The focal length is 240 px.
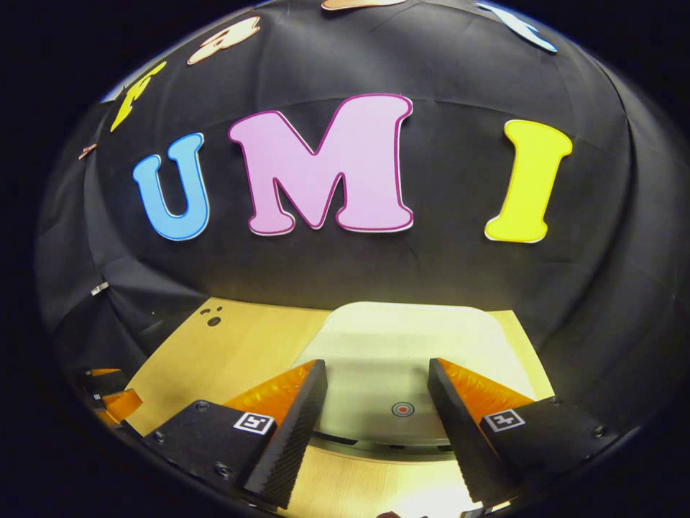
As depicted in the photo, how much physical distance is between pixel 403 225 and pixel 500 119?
0.990ft

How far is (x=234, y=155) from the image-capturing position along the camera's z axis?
39.4 centimetres

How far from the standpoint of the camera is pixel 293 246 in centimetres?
51.2

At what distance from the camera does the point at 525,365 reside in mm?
377

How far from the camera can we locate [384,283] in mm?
540

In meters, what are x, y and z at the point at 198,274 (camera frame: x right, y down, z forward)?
(-0.512, 0.055, 0.685)

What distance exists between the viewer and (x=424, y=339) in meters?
0.21

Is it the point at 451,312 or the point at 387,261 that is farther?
the point at 387,261

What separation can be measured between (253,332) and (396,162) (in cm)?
63.9

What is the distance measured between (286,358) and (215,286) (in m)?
0.41

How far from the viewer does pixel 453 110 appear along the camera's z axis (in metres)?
0.28

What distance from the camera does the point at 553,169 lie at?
0.27 meters

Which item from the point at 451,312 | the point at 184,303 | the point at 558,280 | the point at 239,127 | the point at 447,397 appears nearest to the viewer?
the point at 447,397

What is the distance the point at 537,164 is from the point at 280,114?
0.48 m

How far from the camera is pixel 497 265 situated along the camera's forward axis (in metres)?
0.44

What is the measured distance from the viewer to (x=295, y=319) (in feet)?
2.25

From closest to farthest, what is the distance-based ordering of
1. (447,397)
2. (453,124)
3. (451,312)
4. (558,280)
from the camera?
(447,397) → (451,312) → (453,124) → (558,280)

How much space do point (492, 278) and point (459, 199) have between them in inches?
9.68

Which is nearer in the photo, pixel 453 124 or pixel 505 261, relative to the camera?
pixel 453 124

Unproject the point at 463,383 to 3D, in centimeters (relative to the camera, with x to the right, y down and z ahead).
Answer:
(6.2, 7.7, 9.6)

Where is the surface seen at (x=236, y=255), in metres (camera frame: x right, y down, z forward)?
(-0.290, -0.014, 0.566)

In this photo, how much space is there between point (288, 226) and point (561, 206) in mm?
588

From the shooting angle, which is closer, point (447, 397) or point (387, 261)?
point (447, 397)
